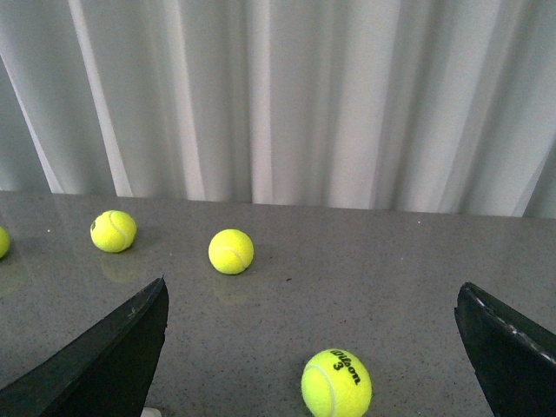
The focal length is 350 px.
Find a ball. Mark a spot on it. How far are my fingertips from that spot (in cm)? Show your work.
Where the fingertips would meet: at (305, 290), depth ≈ 10.0 cm
Ball: at (336, 388), depth ≈ 31.5 cm
Ahead = object depth − fingertip depth = 31.5 − 10.0 = 21.5 cm
Right of the fingertips ≈ 4.5 cm
Down from the fingertips ≈ 13.9 cm
Distance = √(ahead² + right² + down²) = √(21.5² + 4.5² + 13.9²) = 26.0 cm
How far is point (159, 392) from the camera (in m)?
0.367
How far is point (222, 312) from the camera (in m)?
0.465
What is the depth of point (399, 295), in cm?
49.9
